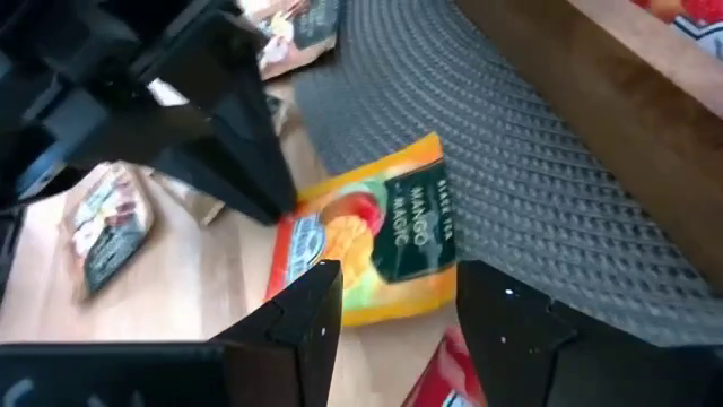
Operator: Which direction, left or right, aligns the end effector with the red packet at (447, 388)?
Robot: Right, that's it.
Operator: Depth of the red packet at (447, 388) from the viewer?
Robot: Maybe 105mm.
